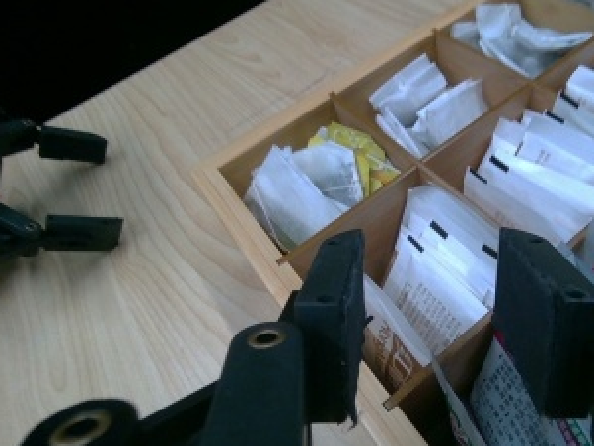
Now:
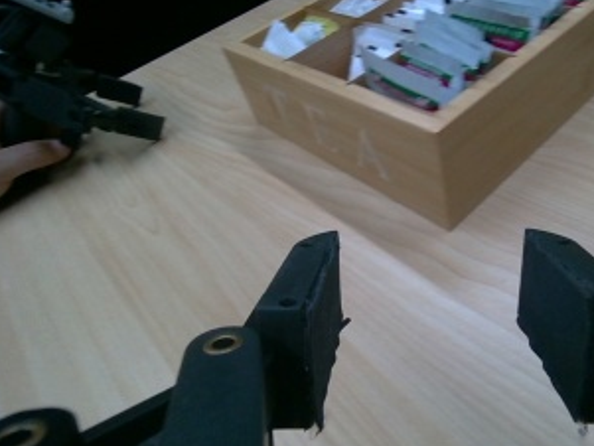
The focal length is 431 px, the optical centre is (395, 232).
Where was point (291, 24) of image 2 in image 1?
[305, 130]
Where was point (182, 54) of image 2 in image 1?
[173, 69]
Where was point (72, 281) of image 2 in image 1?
out of view
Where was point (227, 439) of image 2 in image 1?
on the gripper
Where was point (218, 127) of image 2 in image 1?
[196, 240]
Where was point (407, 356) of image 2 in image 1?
out of view
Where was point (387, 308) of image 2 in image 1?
out of view
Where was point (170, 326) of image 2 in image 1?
out of view
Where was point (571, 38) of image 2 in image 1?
out of view
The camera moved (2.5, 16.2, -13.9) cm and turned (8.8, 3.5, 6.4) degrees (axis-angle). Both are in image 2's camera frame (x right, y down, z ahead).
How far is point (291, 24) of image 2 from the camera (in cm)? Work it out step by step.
Match in image 1: (305, 130)
Lens distortion: small
Corrected for the turn = (305, 130) rotated by (-8.8, -3.5, -6.4) degrees = (272, 209)
Shift in y = 209 - 24 = 185 px
Pixels from centre = 209 - 232 = -23 px
Depth = (focal length * move down - pixels from centre * move ahead) / shift = (431 * 16.2 - (-23) * (-13.9)) / 185 = (6982.2 - 319.7) / 185 = 6662.5 / 185 = 36.0 cm
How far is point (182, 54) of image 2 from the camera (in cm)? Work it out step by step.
Match in image 1: (173, 69)
Lens distortion: small
Corrected for the turn = (173, 69) rotated by (-8.8, -3.5, -6.4) degrees = (135, 163)
Shift in y = 163 - 54 = 109 px
Pixels from centre = 163 - 232 = -69 px
Depth = (focal length * move down - pixels from centre * move ahead) / shift = (431 * 16.2 - (-69) * (-13.9)) / 109 = (6982.2 - 959.1) / 109 = 6023.1 / 109 = 55.3 cm
